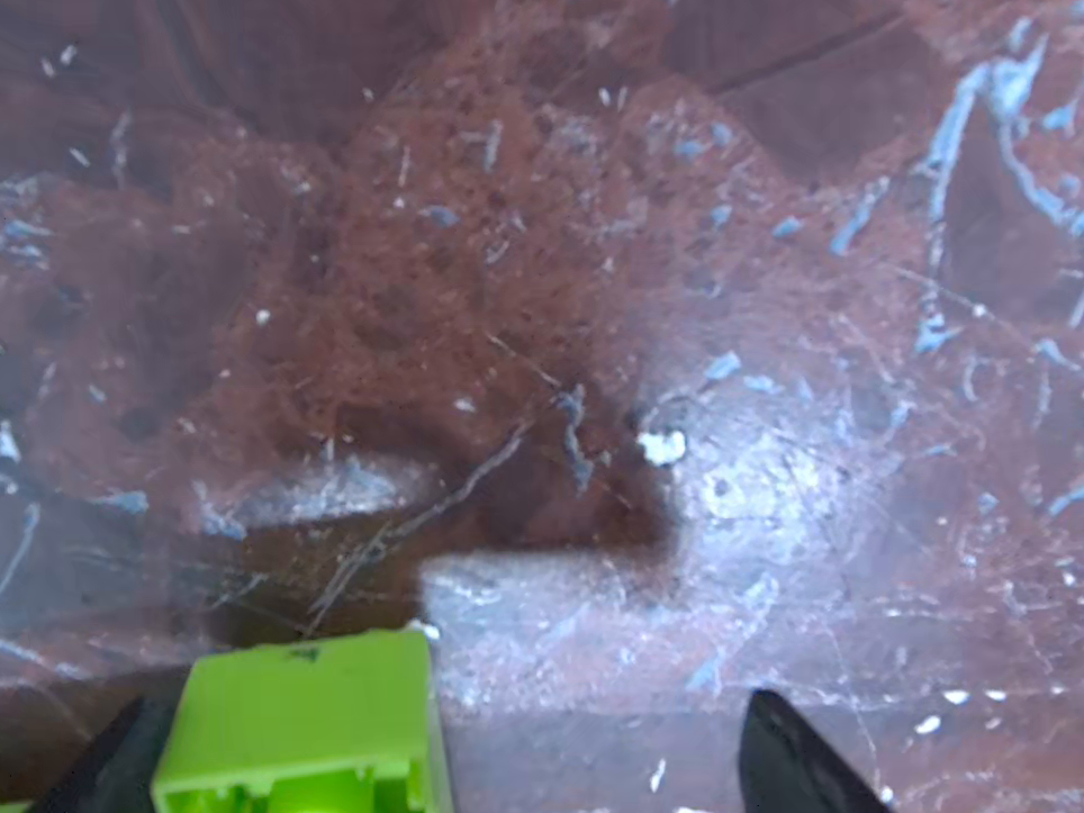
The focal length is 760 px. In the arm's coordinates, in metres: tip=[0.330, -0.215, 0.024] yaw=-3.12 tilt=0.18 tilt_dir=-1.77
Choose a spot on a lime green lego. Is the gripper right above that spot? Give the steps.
Lime green lego: pixel (297, 786)
Spot straight below the gripper: (448, 746)
Gap right in the image ≈ -0.018 m
Gap up in the image ≈ -0.001 m
Image right, in the arm's axes = (cos(yaw), sin(yaw)) = (cos(-3.12), sin(-3.12)) = (-1.000, -0.022)
Image up, in the arm's axes = (-sin(yaw), cos(yaw)) = (0.022, -1.000)
Move = gap right · image right + gap up · image up = -0.018 · (-1.000, -0.022) + (-0.001) · (0.022, -1.000) = (0.018, 0.001) m
Goal = tip + move = (0.330, -0.215) + (0.018, 0.001) = (0.348, -0.214) m
Distance to move = √(0.018² + 0.001²) = 0.018 m
Lined up (within 0.02 m)? 0.018 < 0.02, so yes
